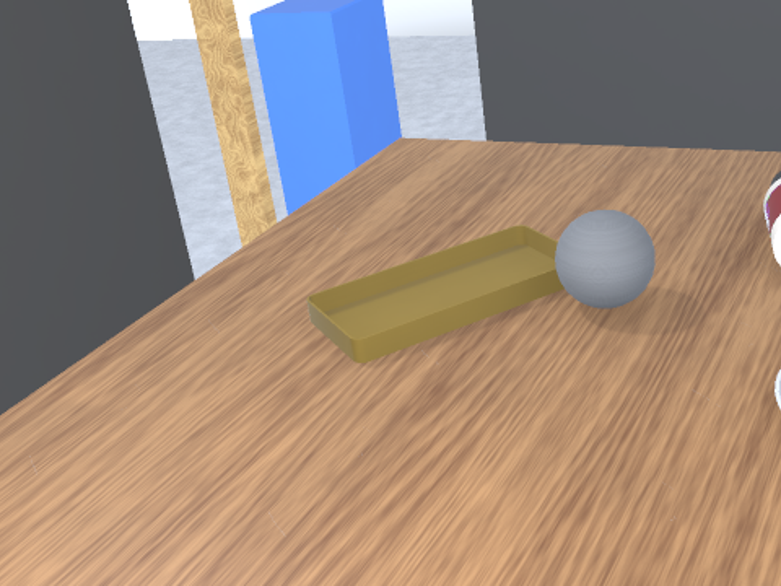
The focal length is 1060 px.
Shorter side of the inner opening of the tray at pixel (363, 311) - 0.075 m
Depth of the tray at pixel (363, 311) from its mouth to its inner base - 0.014 m
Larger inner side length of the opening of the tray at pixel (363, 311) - 0.165 m
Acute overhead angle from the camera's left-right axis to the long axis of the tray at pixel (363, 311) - 27°
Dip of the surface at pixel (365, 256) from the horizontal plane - 0°
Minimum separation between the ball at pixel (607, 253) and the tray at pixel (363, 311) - 0.007 m
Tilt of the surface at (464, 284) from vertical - 90°
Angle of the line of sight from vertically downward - 65°
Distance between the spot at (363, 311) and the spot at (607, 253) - 0.165 m
